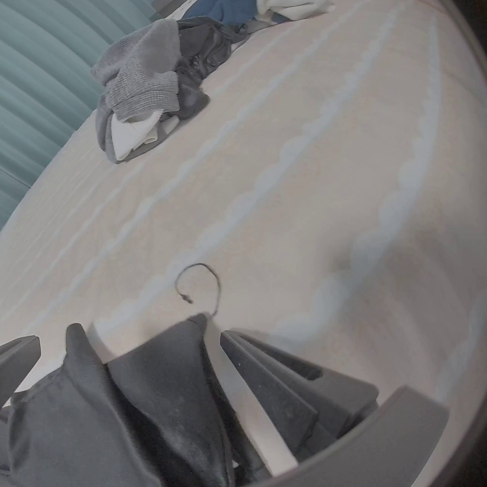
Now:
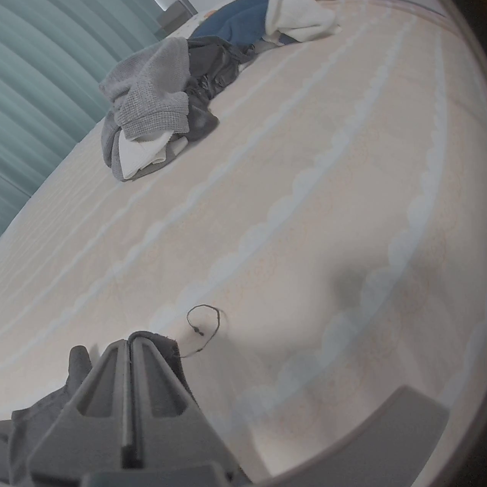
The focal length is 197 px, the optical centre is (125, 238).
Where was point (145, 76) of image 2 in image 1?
[134, 57]
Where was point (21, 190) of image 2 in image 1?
[20, 182]
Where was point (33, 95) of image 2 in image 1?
[28, 86]
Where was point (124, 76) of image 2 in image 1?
[115, 60]
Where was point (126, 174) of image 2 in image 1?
[119, 156]
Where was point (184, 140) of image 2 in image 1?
[175, 119]
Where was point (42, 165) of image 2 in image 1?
[40, 155]
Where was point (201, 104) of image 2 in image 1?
[192, 83]
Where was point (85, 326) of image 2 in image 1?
[81, 303]
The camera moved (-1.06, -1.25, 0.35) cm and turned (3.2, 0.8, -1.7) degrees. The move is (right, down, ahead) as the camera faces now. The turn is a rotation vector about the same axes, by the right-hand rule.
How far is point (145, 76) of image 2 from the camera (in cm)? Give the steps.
Match in image 1: (134, 57)
Lens distortion: too large to triangulate
Estimated depth ~ 19.8 cm
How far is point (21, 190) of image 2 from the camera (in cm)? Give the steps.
Match in image 1: (20, 182)
Lens distortion: too large to triangulate
Estimated depth ~ 145.5 cm
